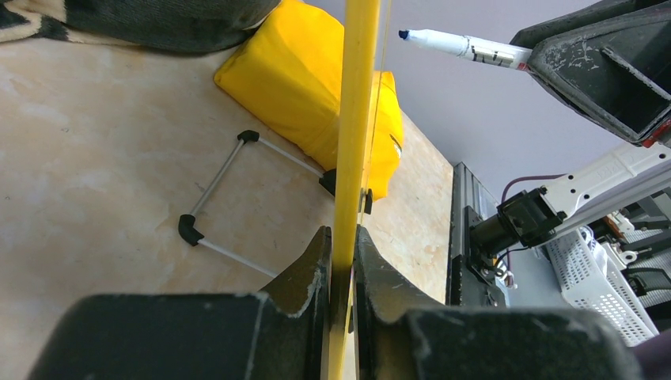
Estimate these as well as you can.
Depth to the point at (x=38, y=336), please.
16.9 centimeters.
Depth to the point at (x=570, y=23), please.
16.3 centimeters.
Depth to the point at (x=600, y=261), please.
86.4 centimeters.
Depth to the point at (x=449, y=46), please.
14.8 centimeters.
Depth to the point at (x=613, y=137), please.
76.6 centimeters.
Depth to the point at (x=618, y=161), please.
49.2 centimeters.
